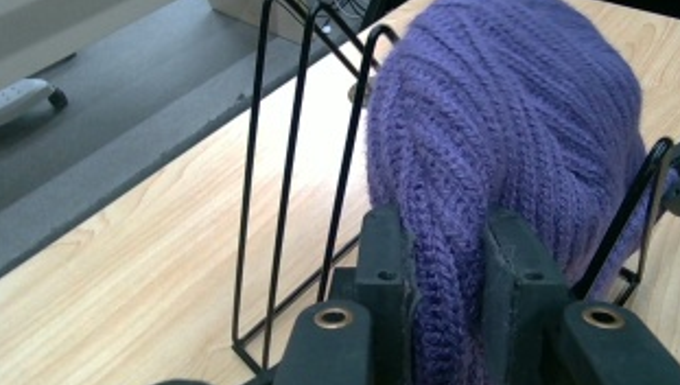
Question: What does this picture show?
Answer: A dark two-fingered gripper is holding a purple knitted item, which looks like a beanie, over a wooden-looking table beside a black wire rack.

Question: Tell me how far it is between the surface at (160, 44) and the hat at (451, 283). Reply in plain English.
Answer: Approximately 190.7 cm.

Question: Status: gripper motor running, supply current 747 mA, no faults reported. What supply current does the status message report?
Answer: The reported supply current is 747 mA.

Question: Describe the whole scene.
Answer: A purple ribbed knit item is pinched between the dark jaws of a gripper, with black wire frames on either side of it. Below is a table with a light wood-grain top. Past the table's edge there is a grey floor, with part of a wheeled base showing in the corner.

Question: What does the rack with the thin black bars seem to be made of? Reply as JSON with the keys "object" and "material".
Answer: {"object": "black rack", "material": "metal wire"}

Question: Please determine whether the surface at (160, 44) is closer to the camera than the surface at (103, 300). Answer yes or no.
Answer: No.

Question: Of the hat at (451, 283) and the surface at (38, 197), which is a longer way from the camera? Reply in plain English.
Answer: Looks like the surface at (38, 197).

